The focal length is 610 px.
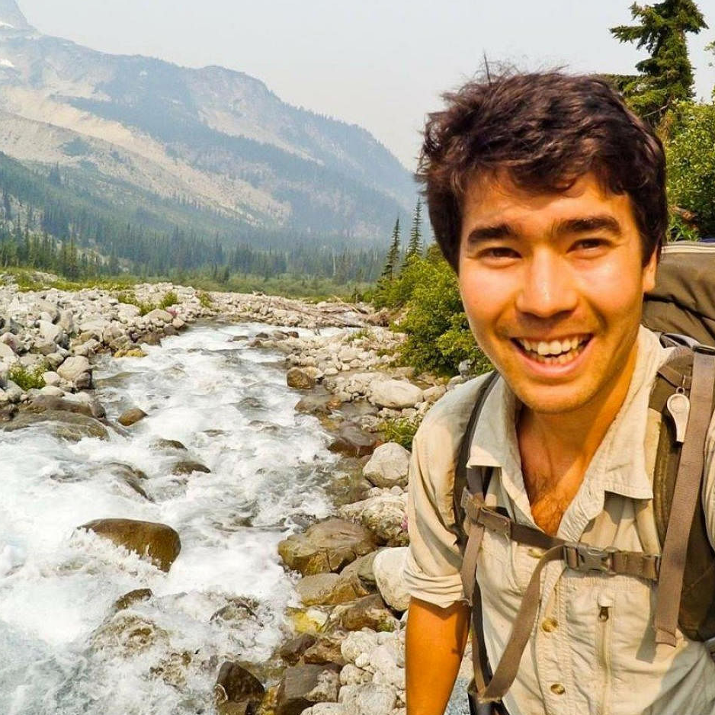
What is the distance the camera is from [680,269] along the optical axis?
1491mm

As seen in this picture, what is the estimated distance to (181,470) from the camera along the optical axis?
9017 mm

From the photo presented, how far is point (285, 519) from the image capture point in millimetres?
7692

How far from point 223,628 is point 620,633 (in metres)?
4.89

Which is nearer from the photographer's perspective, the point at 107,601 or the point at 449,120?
the point at 449,120

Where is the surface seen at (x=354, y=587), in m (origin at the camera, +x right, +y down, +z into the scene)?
(-0.03, 2.18, 5.62)

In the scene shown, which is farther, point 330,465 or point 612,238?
point 330,465

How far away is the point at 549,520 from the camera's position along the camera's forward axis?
1286 millimetres

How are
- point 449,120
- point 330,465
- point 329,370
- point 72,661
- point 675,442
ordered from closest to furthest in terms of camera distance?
point 675,442, point 449,120, point 72,661, point 330,465, point 329,370

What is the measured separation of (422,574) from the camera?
1537mm

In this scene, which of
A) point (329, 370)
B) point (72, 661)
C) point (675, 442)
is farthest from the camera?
point (329, 370)

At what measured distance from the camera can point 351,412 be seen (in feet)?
42.0

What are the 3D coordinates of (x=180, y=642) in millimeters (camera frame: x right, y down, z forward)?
(-1519, 2449, 5067)

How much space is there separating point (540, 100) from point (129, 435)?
10.3 metres

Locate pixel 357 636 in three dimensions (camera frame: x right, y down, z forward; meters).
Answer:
(0.00, 2.18, 4.60)

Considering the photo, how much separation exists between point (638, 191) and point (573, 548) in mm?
705

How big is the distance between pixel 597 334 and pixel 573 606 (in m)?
0.54

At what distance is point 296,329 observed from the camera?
85.6 ft

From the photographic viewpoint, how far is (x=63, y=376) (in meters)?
13.0

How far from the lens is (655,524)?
1072 millimetres

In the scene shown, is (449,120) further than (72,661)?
No

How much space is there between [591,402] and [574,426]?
8 centimetres

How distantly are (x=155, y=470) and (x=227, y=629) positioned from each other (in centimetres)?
421
